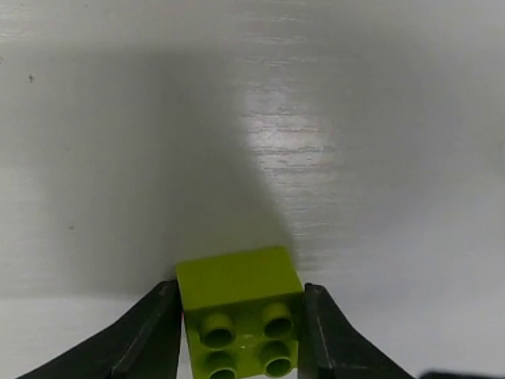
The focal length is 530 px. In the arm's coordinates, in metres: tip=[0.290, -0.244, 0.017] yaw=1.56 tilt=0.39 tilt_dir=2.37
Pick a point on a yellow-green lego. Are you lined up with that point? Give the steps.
Yellow-green lego: pixel (238, 315)
Where the gripper would land: (227, 297)
Error right in the picture ≈ 0.000 m
Error up in the picture ≈ 0.005 m, after correcting for the viewing angle (in raw pixels, the point is below the landing spot)
Picture right, in the arm's axes = (cos(yaw), sin(yaw)) = (cos(1.56), sin(1.56)) = (0.011, 1.000)
Picture up, in the arm's axes = (-sin(yaw), cos(yaw)) = (-1.000, 0.011)
Move = error right × picture right + error up × picture up = 0.000 × (0.011, 1.000) + 0.005 × (-1.000, 0.011) = (-0.005, 0.000) m
Goal = tip + move = (0.290, -0.244) + (-0.005, 0.000) = (0.285, -0.244) m
Distance to move = √((-0.005)² + 0.000²) = 0.005 m
Lined up (within 0.02 m)? 0.005 < 0.02, so yes
